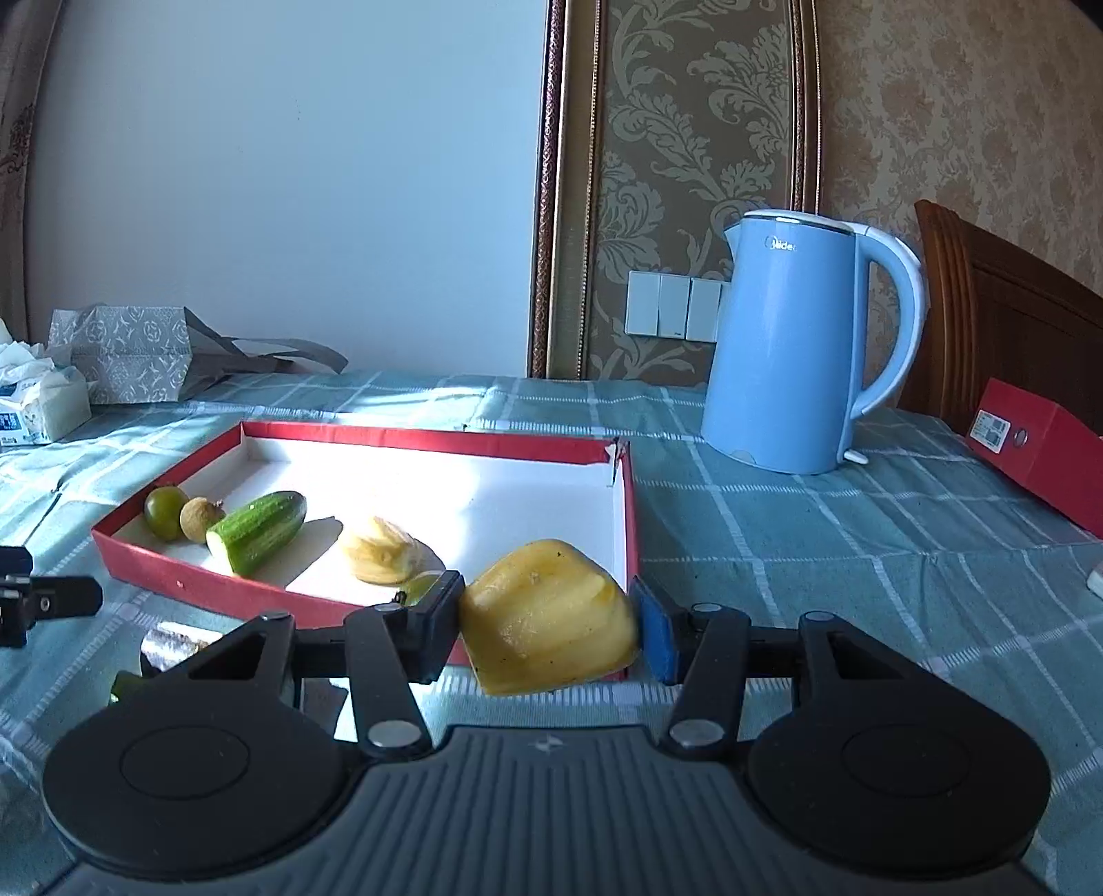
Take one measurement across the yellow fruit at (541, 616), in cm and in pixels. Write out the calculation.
Real span ~ 4.1 cm
Edges: (464, 640), (622, 592)
Span in pixels = sqrt((622 - 464)**2 + (640 - 592)**2) = 165 px
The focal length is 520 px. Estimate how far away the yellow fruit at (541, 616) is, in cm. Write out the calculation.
Depth = focal length * real span / span in pixels = 520 * 4.1 / 165 = 12.9 cm
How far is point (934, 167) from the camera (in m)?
0.616
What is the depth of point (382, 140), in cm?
64.6
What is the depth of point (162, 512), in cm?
26.1
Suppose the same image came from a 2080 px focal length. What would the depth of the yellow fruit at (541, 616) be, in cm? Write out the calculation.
Depth = focal length * real span / span in pixels = 2080 * 4.1 / 165 = 51.7 cm
